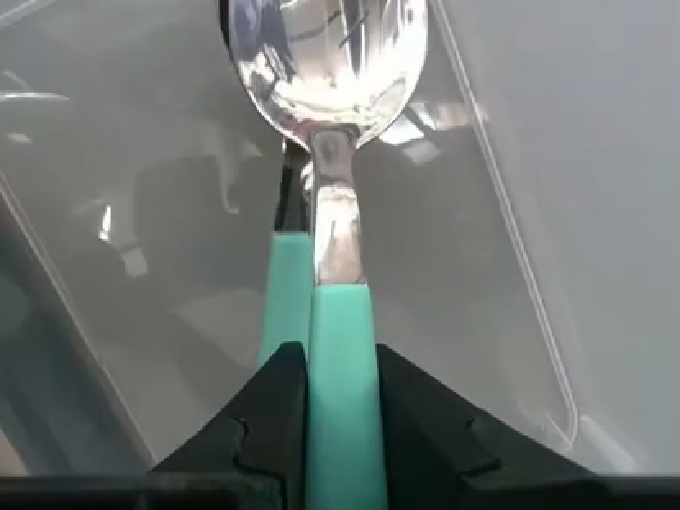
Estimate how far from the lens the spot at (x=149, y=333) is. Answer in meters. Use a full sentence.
The spot at (x=149, y=333) sits 0.142 meters from the camera.
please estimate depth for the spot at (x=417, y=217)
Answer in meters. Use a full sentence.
The spot at (x=417, y=217) sits 0.139 meters from the camera.
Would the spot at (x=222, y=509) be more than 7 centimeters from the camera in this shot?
nope
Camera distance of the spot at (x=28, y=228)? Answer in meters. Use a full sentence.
The camera is separated from the spot at (x=28, y=228) by 0.131 meters.
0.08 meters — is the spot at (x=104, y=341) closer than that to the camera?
nope
